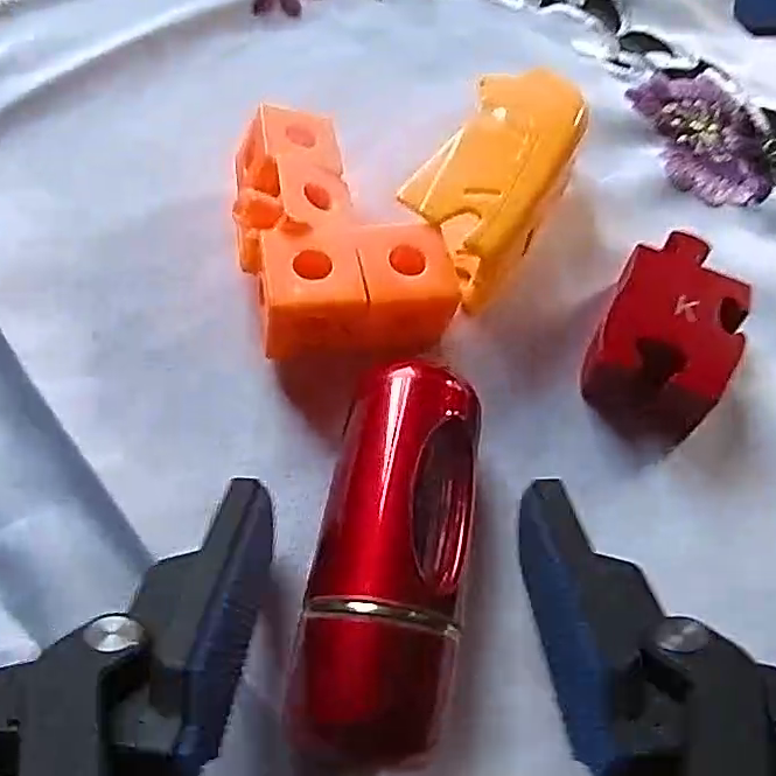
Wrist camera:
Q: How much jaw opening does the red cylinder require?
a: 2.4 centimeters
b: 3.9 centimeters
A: a: 2.4 centimeters
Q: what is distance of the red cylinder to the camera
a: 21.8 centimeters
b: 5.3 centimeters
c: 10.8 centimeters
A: c: 10.8 centimeters
